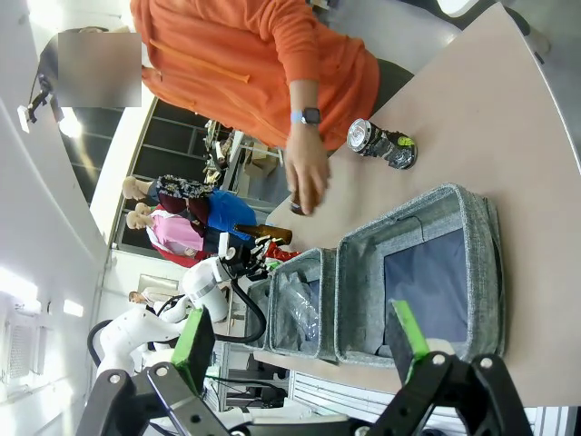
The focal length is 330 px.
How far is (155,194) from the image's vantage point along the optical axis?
2278mm

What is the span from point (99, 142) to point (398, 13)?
17.462 feet

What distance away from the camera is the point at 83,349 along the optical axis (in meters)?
4.186

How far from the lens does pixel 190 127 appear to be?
6215 mm

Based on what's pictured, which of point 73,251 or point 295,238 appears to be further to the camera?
point 73,251

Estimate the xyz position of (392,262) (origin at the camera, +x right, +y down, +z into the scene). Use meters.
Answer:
(0.176, 0.066, 0.550)

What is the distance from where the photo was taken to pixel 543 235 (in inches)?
11.96

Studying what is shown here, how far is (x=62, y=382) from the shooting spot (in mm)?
3087

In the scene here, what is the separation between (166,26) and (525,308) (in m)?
0.913

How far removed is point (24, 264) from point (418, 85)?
10.453ft

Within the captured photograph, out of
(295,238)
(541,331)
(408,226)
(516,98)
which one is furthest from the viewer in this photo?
(295,238)

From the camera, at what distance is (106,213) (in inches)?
206.11

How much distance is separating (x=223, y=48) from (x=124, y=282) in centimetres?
588.5

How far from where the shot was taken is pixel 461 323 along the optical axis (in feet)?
1.268

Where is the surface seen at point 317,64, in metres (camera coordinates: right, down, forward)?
(0.055, -0.337, 0.632)

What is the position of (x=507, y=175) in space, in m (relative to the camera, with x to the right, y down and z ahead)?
(0.287, -0.065, 0.369)

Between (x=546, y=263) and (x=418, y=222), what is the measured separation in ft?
0.715

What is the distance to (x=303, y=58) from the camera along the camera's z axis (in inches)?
24.32

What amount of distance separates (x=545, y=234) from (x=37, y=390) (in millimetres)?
3940

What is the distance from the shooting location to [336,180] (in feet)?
2.826

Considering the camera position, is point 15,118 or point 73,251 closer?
point 15,118

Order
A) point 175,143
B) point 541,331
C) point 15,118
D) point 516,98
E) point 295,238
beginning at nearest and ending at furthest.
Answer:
point 541,331
point 516,98
point 295,238
point 15,118
point 175,143

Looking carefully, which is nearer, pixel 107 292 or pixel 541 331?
pixel 541 331
